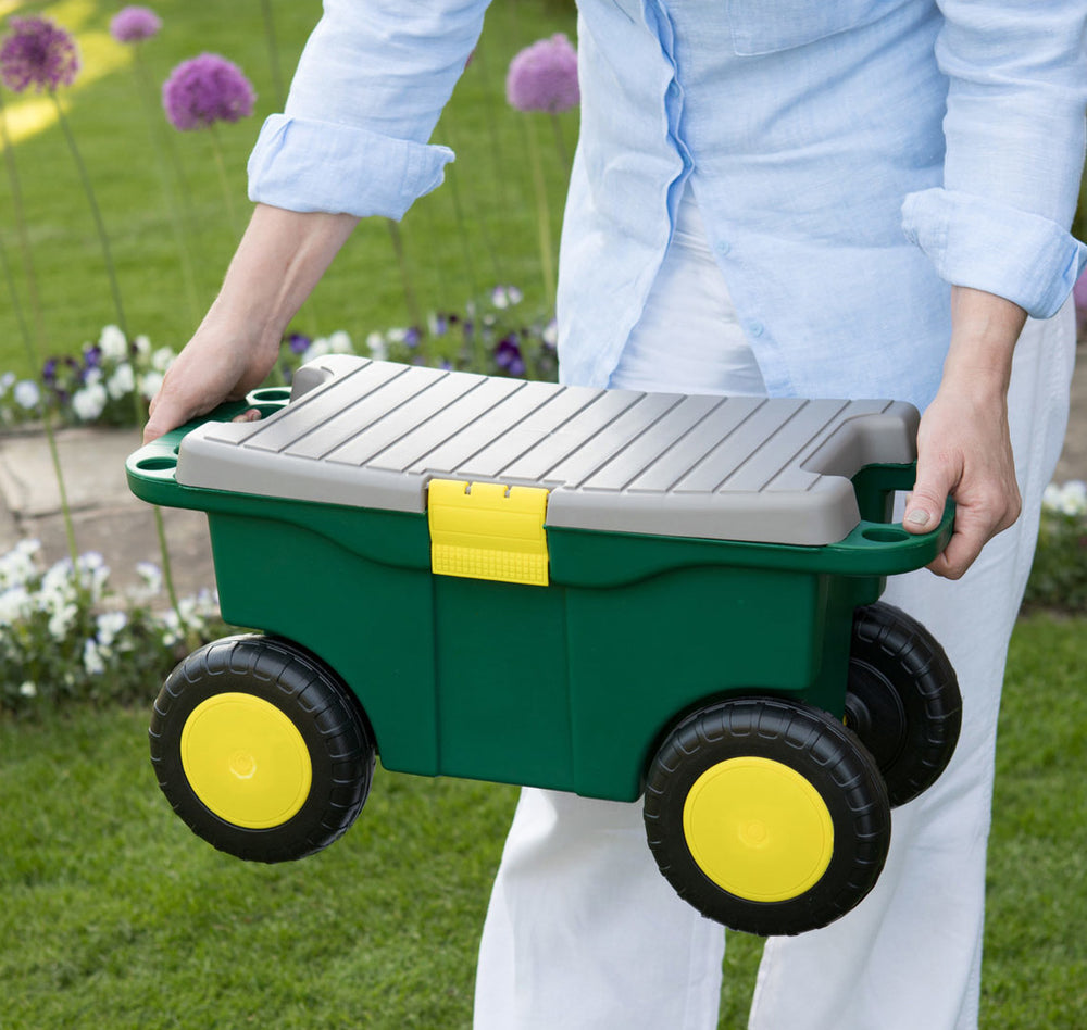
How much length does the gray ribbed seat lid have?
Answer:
~0.46 m
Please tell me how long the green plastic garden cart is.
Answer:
~0.53 m
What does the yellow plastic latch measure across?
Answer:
~0.08 m
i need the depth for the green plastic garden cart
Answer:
~1.48 m
